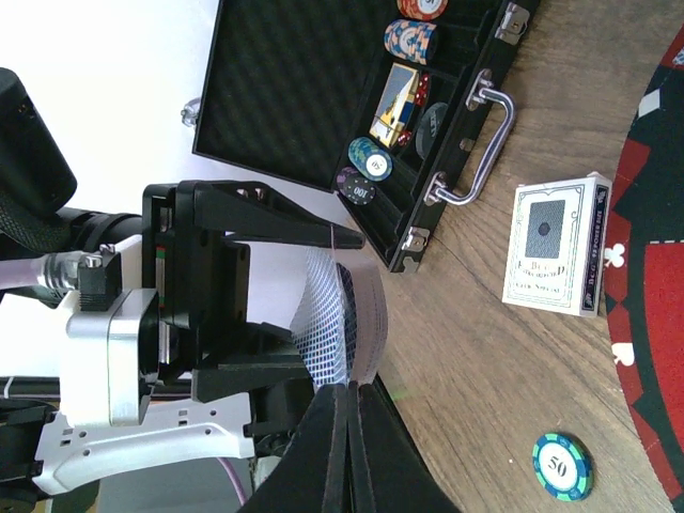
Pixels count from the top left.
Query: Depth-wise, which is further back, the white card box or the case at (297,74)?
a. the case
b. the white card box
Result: a
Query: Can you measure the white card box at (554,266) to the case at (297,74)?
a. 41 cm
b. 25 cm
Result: a
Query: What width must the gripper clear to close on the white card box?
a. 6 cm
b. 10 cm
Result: a
